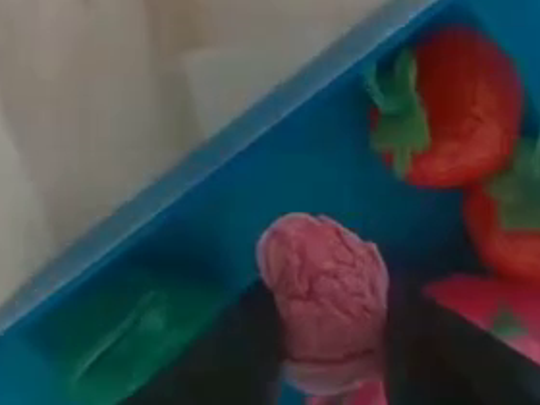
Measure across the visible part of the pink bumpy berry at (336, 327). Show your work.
Physical size ≈ 3.0 cm
Edges: (309, 214), (353, 394)
Size in the image = √((353 − 309)² + (394 − 214)²) = 185 px
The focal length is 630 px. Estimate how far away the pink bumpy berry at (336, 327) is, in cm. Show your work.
Distance = focal length × physical size ÷ size in the image = 630 × 3.0 ÷ 185 = 10.2 cm
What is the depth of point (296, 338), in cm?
9.7
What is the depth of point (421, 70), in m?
0.15
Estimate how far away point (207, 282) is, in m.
0.19
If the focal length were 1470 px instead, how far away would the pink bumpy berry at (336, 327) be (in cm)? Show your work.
Distance = focal length × physical size ÷ size in the image = 1470 × 3.0 ÷ 185 = 23.8 cm
